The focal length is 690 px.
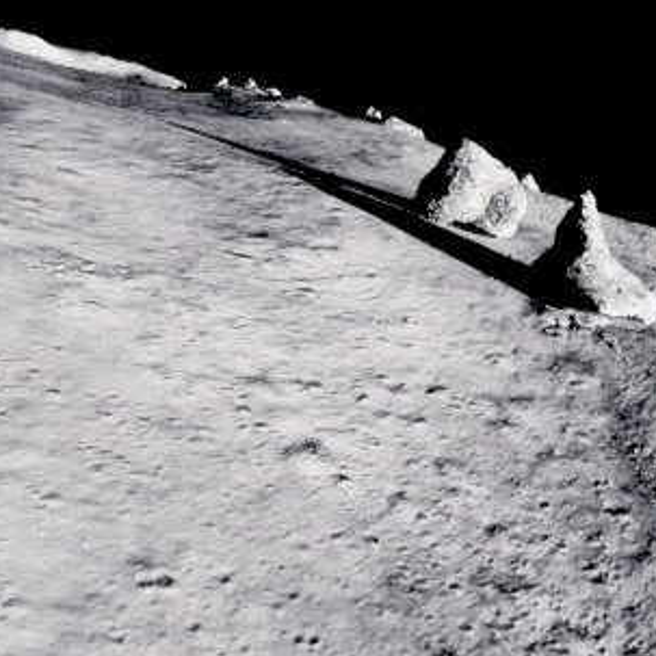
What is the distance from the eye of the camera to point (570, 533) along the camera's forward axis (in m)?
22.9

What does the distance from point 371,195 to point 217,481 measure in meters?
38.2

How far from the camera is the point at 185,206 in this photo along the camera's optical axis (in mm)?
33362

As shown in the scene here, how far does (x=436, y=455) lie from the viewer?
23798 mm

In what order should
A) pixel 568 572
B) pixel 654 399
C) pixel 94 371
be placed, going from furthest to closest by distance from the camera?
pixel 654 399
pixel 568 572
pixel 94 371

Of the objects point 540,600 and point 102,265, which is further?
point 102,265

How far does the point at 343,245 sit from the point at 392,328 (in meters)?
8.29

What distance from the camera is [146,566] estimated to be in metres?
14.3

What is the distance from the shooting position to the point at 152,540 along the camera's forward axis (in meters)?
15.0

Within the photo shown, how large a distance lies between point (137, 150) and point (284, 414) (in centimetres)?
2351

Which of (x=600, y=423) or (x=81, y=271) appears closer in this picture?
(x=81, y=271)

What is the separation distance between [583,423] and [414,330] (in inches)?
297

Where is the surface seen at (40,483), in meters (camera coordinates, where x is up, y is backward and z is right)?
(-3.12, -14.54, -5.97)

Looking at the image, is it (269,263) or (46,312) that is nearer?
(46,312)

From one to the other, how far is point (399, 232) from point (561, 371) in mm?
14886

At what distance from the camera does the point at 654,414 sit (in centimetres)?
3209

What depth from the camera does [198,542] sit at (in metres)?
15.6

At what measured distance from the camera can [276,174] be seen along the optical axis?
157 ft

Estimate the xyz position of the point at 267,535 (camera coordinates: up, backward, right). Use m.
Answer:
(-4.65, -17.03, -1.49)

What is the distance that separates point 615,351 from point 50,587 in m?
31.1

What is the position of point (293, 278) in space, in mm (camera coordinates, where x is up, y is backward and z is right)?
(2393, -31350, -1646)

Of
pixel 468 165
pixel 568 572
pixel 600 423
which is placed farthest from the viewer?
pixel 468 165

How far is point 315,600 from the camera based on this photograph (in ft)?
52.3
